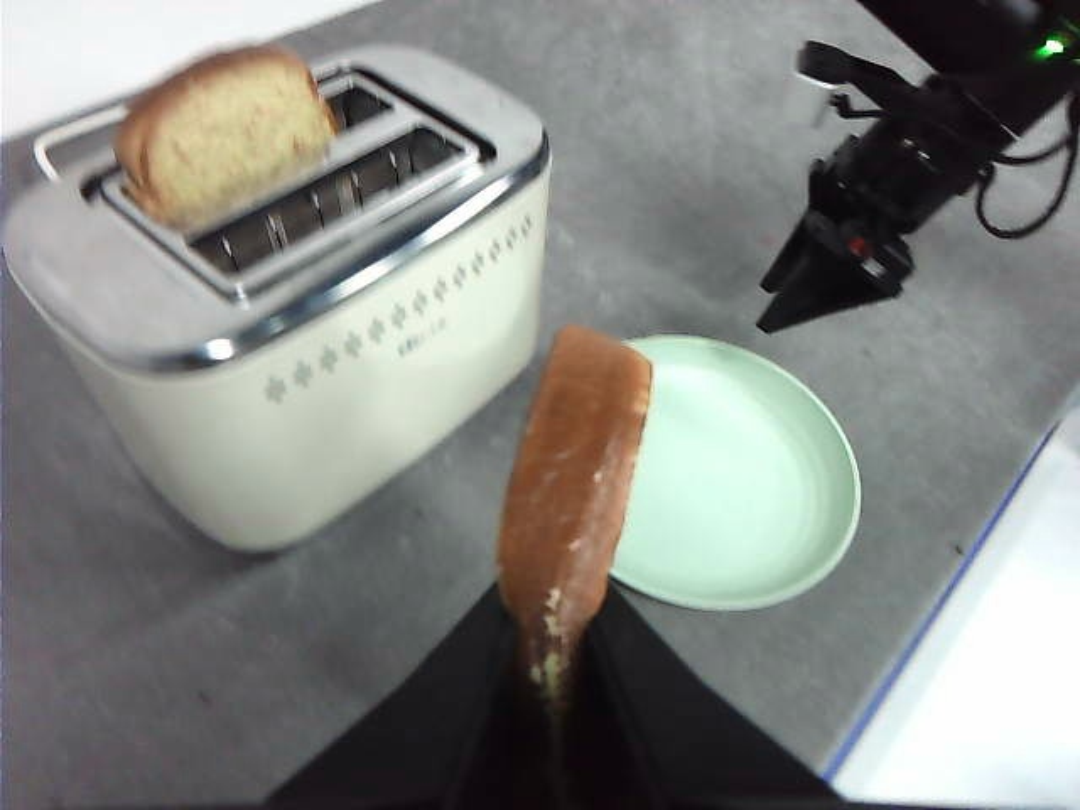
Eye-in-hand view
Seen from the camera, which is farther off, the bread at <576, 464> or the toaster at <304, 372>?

the toaster

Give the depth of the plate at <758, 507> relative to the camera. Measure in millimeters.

487 mm

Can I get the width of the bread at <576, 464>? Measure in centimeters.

1.6 cm

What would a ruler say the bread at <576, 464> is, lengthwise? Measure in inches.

2.0 in

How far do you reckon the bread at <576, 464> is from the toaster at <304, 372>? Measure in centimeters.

26.2 cm

